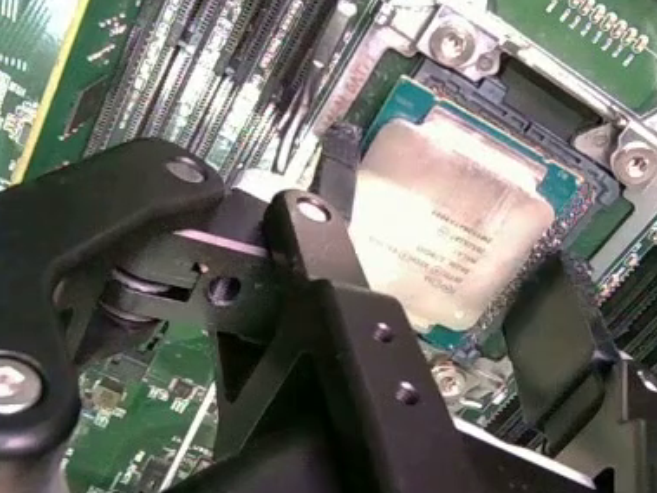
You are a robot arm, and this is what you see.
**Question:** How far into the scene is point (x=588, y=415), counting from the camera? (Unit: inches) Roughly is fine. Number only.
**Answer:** 4

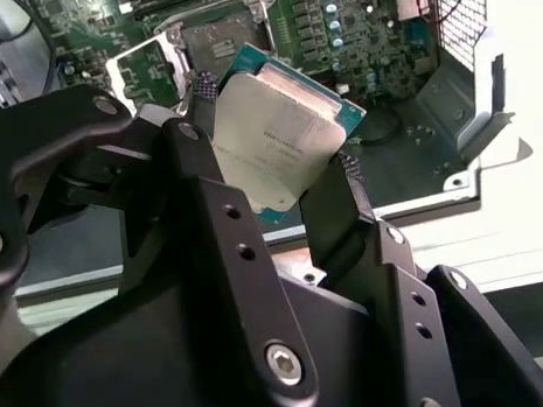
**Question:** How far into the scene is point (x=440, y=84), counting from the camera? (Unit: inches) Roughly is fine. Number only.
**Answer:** 13

